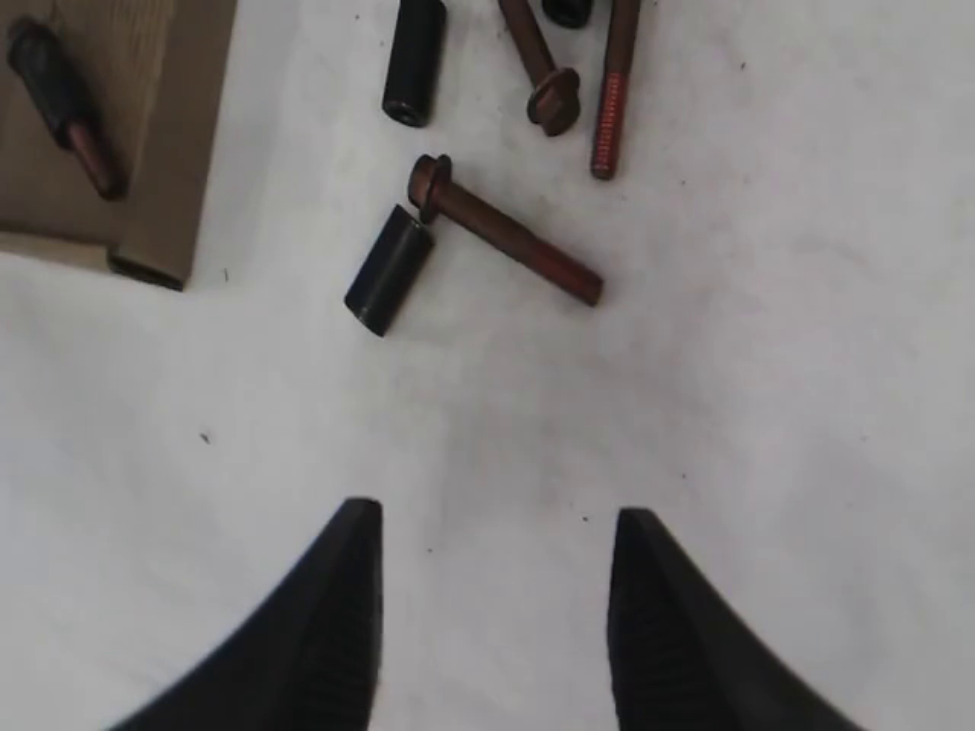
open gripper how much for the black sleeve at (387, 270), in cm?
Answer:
1.7
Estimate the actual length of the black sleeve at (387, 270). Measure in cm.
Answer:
3.5
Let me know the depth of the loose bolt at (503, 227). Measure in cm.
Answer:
21.7
